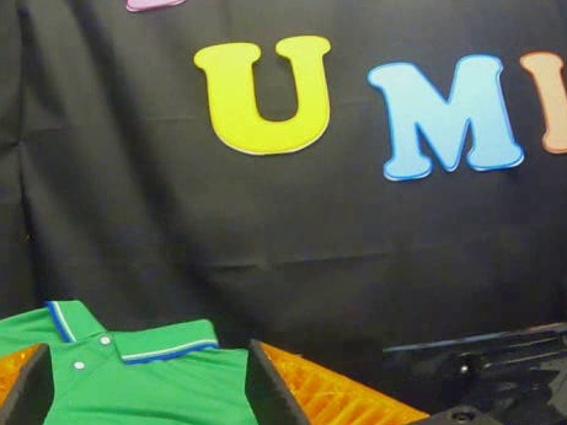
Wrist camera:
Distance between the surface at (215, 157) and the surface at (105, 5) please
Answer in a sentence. distance from the surface at (215, 157) to the surface at (105, 5) is roughly 54.3 centimeters
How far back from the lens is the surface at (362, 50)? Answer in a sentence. Along the camera's viewing axis, the surface at (362, 50) is 87.9 centimeters out.
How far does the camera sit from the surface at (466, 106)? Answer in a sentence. The estimated depth of the surface at (466, 106) from the camera is 86.0 centimeters.
